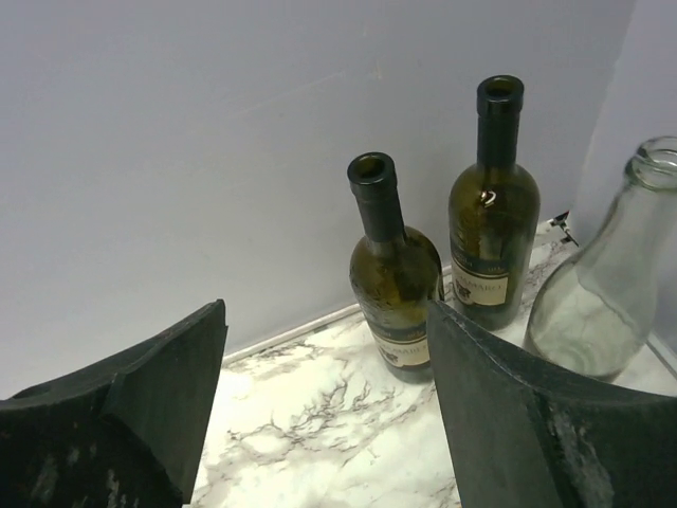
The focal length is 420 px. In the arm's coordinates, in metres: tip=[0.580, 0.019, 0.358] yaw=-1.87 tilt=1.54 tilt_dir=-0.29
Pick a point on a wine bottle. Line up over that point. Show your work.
Wine bottle: pixel (494, 198)
Going straight down, the gripper lands at: (419, 483)
Offset right in the picture ≈ 0.099 m
Offset up in the picture ≈ 0.161 m
Picture right, in the arm's axes = (cos(yaw), sin(yaw)) = (cos(-1.87), sin(-1.87)) = (-0.295, -0.956)
Picture up, in the arm's axes = (-sin(yaw), cos(yaw)) = (0.956, -0.295)
Move = offset right * picture right + offset up * picture up = 0.099 * (-0.295, -0.956) + 0.161 * (0.956, -0.295) = (0.125, -0.142) m
Goal = tip + move = (0.580, 0.019) + (0.125, -0.142) = (0.705, -0.123) m
Length of the move = sqrt(0.125^2 + (-0.142)^2) = 0.189 m
Lined up before moving (within 0.02 m)? 0.189 >= 0.02, so no
